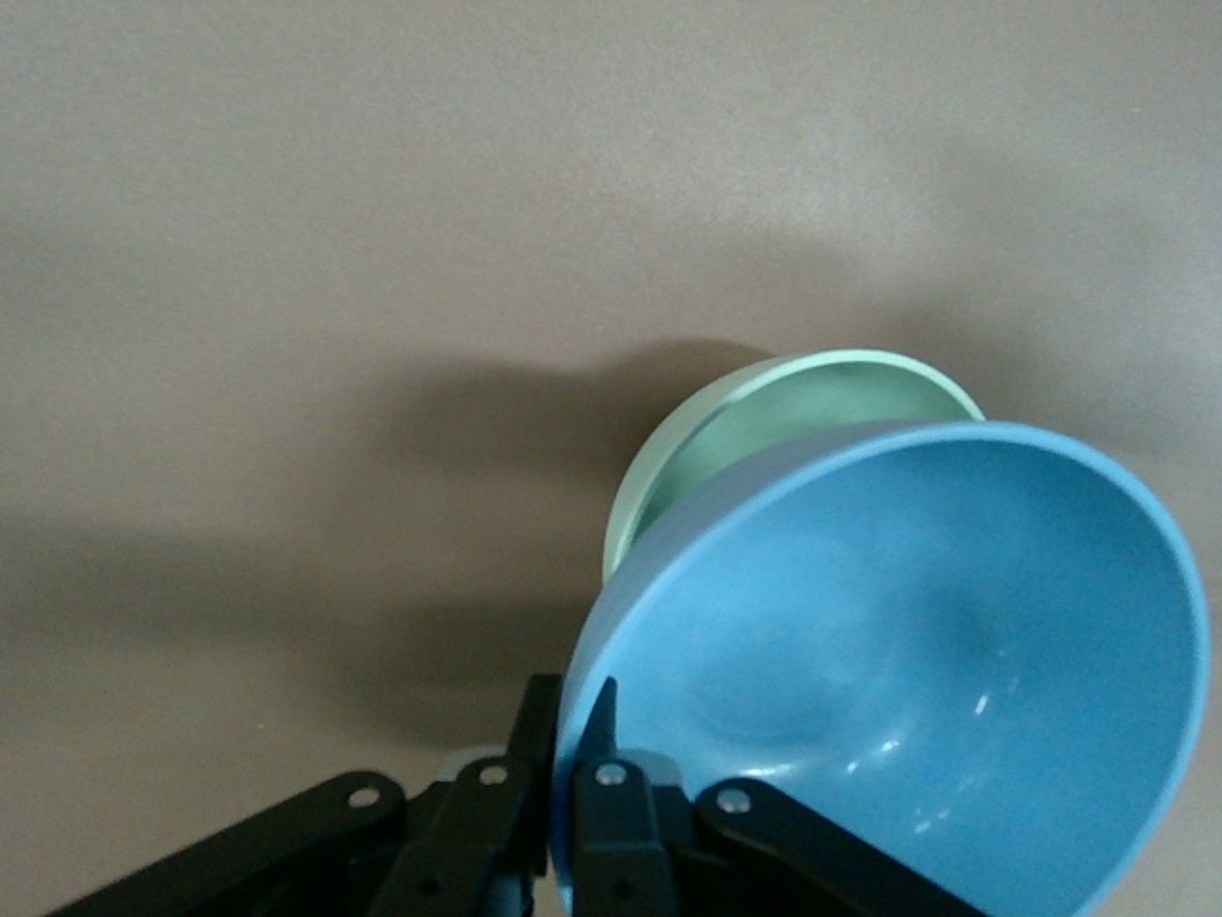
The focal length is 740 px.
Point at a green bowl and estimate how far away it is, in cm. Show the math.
Position in the image: (762, 405)
Edges: (614, 501), (926, 366)
Size in the image = √((926 - 614)² + (501 - 366)²) = 340 px
True size ≈ 9.3 cm
Distance = focal length · true size / size in the image = 740 · 9.3 / 340 = 20.2 cm
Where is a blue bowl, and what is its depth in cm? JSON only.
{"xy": [898, 669], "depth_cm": 19.0}
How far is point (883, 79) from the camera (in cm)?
23.1
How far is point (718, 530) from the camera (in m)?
0.119
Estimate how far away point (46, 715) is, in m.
0.211
